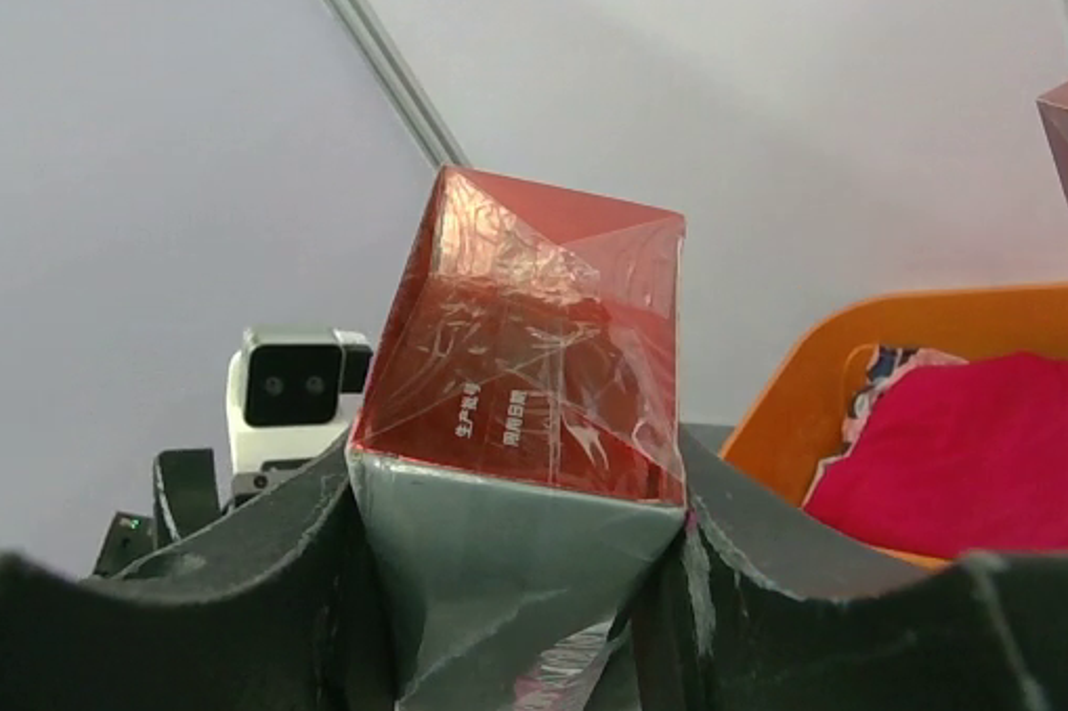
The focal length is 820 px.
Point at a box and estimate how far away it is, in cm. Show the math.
Pixel: (517, 462)
Edges: (353, 481), (683, 478)
Apparent size = √((683 - 353)² + (481 - 478)²) = 330 px
Physical size ≈ 3.8 cm
Depth = focal length × physical size / apparent size = 820 × 3.8 / 330 = 9.4 cm
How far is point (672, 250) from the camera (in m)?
0.119
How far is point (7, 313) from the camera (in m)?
0.731
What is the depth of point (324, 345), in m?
0.367
